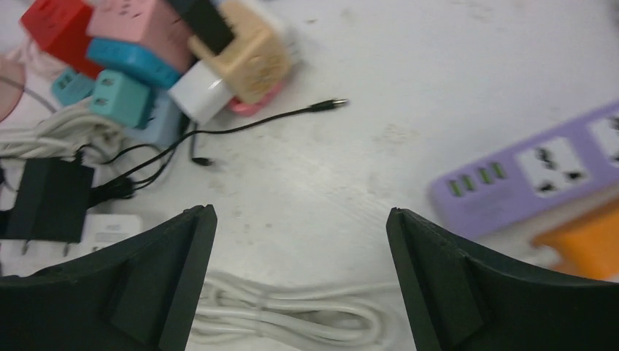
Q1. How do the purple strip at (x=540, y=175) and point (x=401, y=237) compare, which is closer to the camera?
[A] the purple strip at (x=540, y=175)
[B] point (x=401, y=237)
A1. B

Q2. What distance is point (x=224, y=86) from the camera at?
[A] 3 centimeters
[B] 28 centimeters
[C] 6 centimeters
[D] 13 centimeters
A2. B

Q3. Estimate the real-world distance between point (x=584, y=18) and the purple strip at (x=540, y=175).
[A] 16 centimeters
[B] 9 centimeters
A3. A

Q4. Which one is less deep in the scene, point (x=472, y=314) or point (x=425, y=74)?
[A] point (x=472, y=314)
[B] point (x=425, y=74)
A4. A

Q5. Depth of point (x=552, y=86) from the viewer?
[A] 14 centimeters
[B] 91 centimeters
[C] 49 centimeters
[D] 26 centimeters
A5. D

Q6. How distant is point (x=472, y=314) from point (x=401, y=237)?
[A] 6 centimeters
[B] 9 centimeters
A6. A

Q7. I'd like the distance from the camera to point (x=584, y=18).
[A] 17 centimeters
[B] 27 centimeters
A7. B

